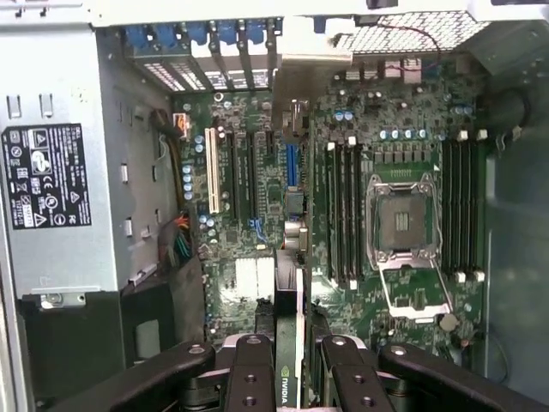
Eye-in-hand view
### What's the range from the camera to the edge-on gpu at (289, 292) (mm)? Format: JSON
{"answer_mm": 132}

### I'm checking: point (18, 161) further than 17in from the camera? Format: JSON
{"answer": false}

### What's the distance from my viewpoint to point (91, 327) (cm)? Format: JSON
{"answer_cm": 21.8}

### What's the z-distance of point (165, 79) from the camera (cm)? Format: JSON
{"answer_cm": 29.1}

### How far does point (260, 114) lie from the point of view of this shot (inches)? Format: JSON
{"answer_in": 13.7}

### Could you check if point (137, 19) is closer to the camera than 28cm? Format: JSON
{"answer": true}

